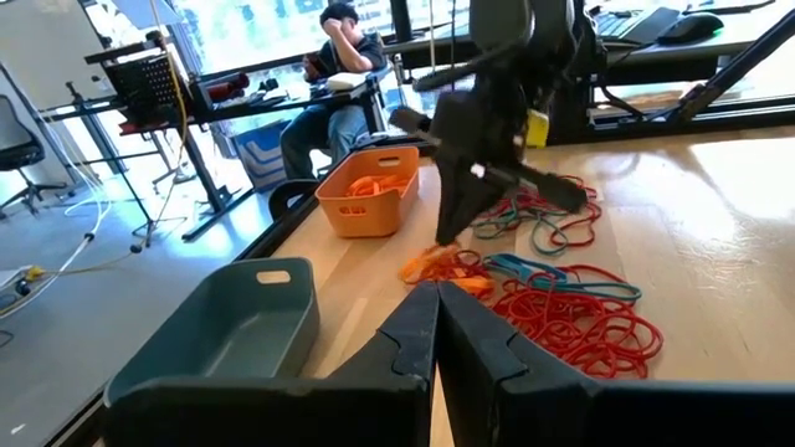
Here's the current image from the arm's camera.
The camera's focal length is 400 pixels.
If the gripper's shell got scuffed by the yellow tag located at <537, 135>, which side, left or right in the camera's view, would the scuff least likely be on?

left

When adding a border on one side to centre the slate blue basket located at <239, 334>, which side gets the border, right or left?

left

